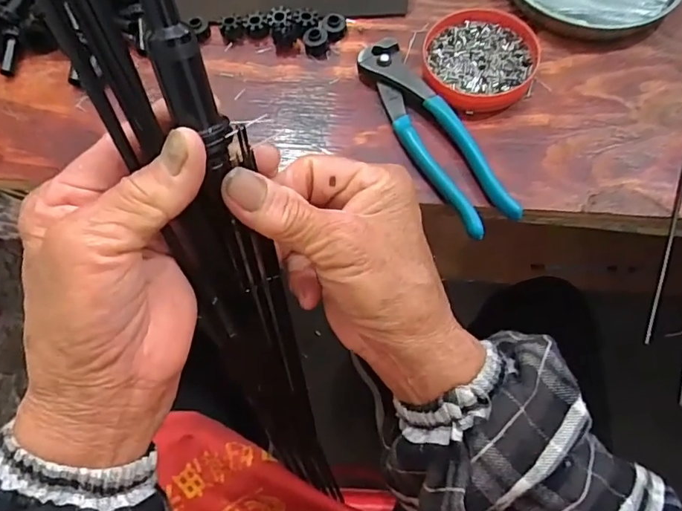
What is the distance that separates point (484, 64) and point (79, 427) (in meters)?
0.337

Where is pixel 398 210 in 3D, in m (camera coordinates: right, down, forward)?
(0.026, -0.021, 0.233)

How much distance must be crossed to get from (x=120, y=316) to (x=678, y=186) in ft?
1.101

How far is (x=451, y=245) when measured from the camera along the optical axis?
1.225 metres

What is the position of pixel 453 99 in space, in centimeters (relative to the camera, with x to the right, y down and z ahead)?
(7.9, -11.0, 35.7)

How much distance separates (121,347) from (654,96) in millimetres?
377

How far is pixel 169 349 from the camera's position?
0.212 metres

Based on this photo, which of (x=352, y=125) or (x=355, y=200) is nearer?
(x=355, y=200)

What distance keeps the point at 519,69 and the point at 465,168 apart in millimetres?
93

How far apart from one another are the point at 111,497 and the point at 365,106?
0.925 ft

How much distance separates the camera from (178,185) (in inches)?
7.52

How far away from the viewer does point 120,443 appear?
0.209 metres

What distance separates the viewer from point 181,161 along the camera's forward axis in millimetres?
188

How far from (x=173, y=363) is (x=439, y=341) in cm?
11.6

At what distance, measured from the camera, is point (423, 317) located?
223 mm

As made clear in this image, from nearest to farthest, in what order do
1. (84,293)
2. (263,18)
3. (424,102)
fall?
1. (84,293)
2. (424,102)
3. (263,18)

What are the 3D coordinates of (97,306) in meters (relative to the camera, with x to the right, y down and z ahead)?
(-0.085, 0.018, 0.180)

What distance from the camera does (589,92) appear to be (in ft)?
1.184

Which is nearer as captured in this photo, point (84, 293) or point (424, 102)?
point (84, 293)

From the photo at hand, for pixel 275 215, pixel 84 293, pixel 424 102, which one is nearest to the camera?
pixel 84 293

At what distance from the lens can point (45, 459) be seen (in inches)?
7.69

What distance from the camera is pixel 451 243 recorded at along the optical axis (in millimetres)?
1222

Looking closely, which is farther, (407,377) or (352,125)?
(352,125)
